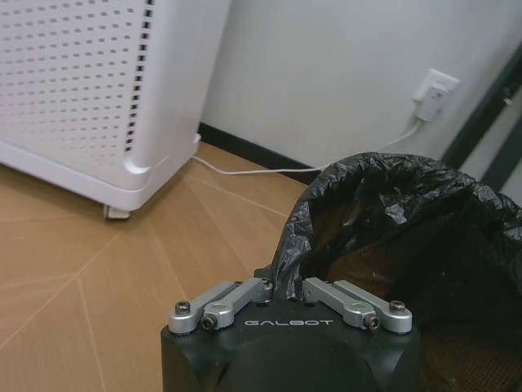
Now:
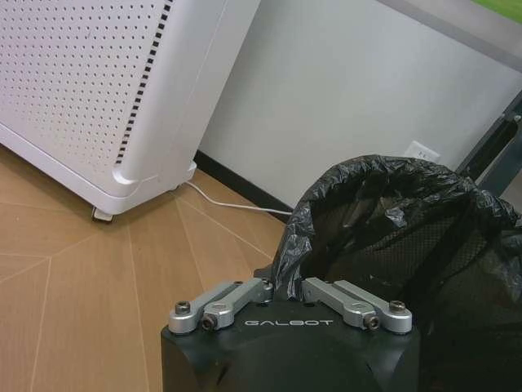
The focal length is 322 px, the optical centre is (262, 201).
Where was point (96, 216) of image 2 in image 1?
[111, 215]
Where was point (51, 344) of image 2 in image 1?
[115, 373]
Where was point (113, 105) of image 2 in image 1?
[109, 81]
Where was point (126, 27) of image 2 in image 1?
out of view
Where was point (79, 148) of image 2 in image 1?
[75, 141]
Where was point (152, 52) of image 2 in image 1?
[148, 3]
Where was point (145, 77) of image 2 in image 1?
[144, 38]
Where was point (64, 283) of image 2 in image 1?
[103, 300]
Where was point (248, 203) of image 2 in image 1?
[257, 167]
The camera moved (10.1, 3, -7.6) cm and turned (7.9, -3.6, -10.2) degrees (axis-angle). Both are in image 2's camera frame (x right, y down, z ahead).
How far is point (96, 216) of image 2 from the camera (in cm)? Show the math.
Same point in image 1: (111, 215)
Lens distortion: small
Without the rotation = (111, 215) rotated by (-7.9, 3.6, 10.2) degrees = (130, 234)
Disparity in x = 130 − 96 = 34 px
Pixels from centre = 130 − 262 = -132 px
Depth = (focal length × move right − pixels from centre × move ahead) / disparity = (322 × 10.1 − (-132) × (-7.6)) / 34 = (3252.2 − 1003.2) / 34 = 2249 / 34 = 66.1 cm
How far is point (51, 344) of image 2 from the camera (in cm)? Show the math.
Same point in image 1: (115, 373)
Lens distortion: small
Without the rotation = (115, 373) rotated by (-7.9, 3.6, 10.2) degrees = (95, 399)
Disparity in y = 399 − 344 = 55 px
Pixels from centre = 399 − 201 = 198 px
Depth = (focal length × move down − pixels from centre × move ahead) / disparity = (322 × 3 − 198 × (-7.6)) / 55 = (966 − (-1504.8)) / 55 = 2470.8 / 55 = 44.9 cm
